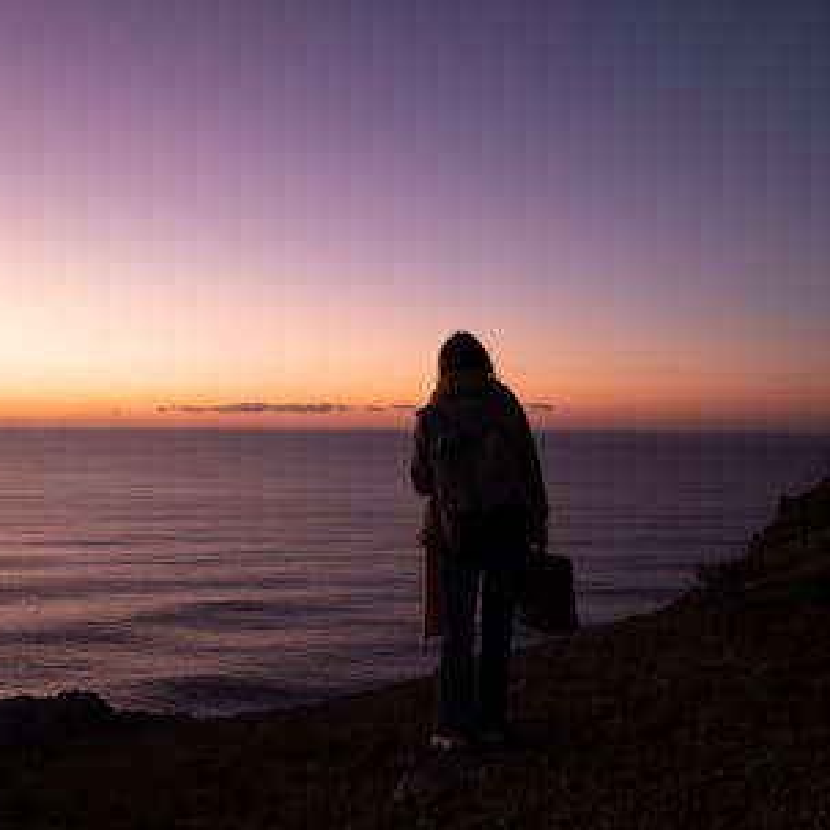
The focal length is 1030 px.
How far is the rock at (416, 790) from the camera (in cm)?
603.5
